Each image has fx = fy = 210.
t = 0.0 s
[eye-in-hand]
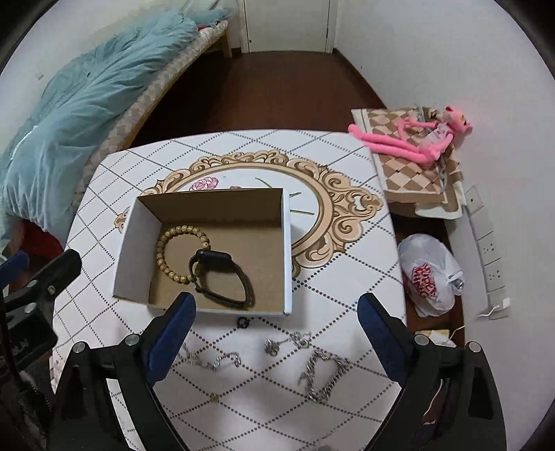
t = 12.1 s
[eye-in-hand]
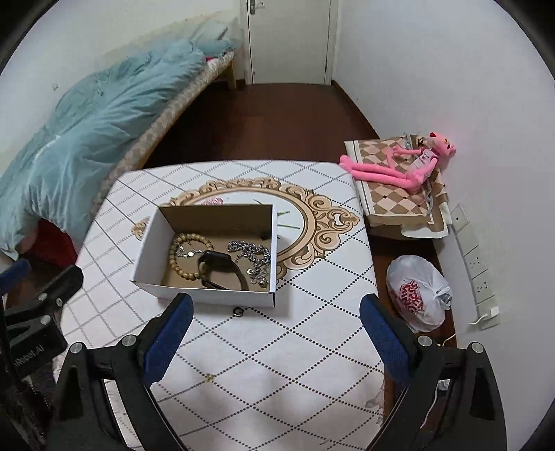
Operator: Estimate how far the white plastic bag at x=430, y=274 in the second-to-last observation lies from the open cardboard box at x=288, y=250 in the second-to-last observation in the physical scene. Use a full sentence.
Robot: The open cardboard box at x=288, y=250 in the second-to-last observation and the white plastic bag at x=430, y=274 in the second-to-last observation are 21.1 inches apart.
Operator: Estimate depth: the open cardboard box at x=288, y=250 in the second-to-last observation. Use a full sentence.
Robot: The open cardboard box at x=288, y=250 in the second-to-last observation lies at roughly 7.1 inches from the camera.
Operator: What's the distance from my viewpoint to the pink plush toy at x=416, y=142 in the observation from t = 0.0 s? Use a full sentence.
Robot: Seen from the camera, the pink plush toy at x=416, y=142 in the observation from t = 0.0 s lies at a depth of 25.2 inches.
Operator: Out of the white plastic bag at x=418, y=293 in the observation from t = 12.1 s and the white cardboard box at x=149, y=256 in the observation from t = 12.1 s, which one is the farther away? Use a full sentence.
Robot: Between the white cardboard box at x=149, y=256 in the observation from t = 12.1 s and the white plastic bag at x=418, y=293 in the observation from t = 12.1 s, the one that lies farther from the camera is the white plastic bag.
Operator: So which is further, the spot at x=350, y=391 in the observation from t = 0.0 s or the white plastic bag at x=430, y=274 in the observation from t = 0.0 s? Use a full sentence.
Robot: As for the spot at x=350, y=391 in the observation from t = 0.0 s and the white plastic bag at x=430, y=274 in the observation from t = 0.0 s, the farther away is the white plastic bag at x=430, y=274 in the observation from t = 0.0 s.
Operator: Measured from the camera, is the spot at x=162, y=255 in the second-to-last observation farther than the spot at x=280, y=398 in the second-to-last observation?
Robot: yes
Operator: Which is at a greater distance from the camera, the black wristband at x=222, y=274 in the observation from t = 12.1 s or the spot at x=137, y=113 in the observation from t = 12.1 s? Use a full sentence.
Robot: Comparing the black wristband at x=222, y=274 in the observation from t = 12.1 s with the spot at x=137, y=113 in the observation from t = 12.1 s, the object at greater depth is the spot at x=137, y=113 in the observation from t = 12.1 s.
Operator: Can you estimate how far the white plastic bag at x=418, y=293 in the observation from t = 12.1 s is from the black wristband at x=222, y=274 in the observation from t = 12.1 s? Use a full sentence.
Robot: The distance from the black wristband at x=222, y=274 in the observation from t = 12.1 s to the white plastic bag at x=418, y=293 in the observation from t = 12.1 s is 21.9 inches.
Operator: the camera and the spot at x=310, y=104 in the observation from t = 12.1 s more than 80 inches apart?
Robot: no
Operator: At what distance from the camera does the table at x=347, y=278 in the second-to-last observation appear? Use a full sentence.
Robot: The depth of the table at x=347, y=278 in the second-to-last observation is 9.4 inches.
